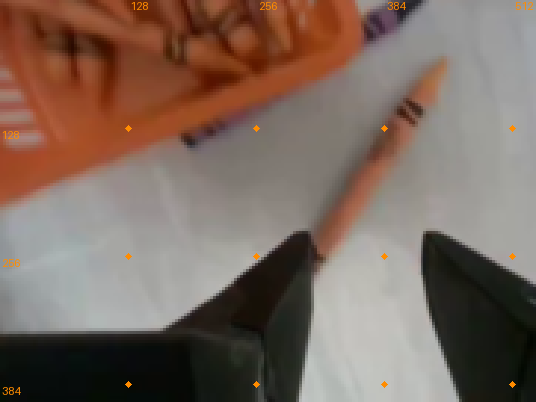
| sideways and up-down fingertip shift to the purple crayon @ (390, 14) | Right: 1.0 cm, then up: 6.2 cm. |
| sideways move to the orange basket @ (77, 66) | Left: 9.2 cm. |
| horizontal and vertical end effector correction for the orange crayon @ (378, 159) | Right: 0.7 cm, then up: 1.5 cm. |
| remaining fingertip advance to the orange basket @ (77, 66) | 3.7 cm. |
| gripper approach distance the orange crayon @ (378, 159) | 3.8 cm. |
